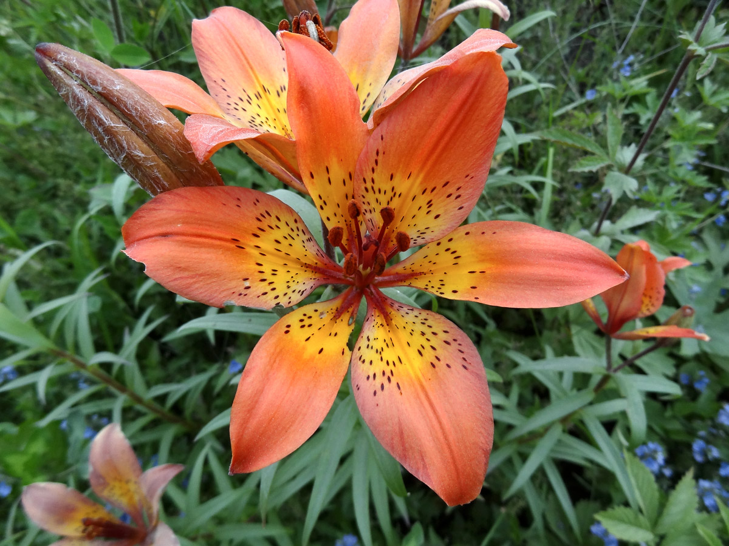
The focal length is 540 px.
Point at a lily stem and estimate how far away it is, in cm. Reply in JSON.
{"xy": [124, 389], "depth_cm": 21.3}
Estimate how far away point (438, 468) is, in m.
0.09
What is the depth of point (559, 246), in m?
0.10
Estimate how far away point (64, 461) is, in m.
0.21
